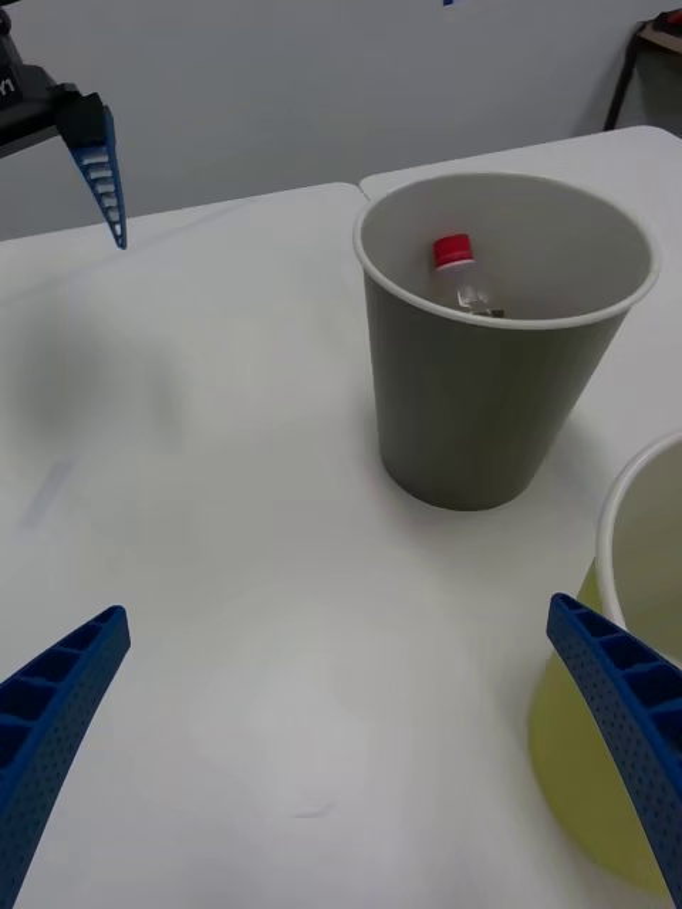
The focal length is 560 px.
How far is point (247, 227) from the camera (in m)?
0.850
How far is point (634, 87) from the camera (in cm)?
185.1
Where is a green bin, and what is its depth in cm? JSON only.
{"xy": [570, 767], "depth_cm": 31.2}
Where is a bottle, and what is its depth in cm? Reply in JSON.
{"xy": [463, 279], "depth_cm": 46.7}
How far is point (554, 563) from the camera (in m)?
0.479
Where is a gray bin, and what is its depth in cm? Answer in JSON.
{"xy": [468, 399], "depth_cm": 39.3}
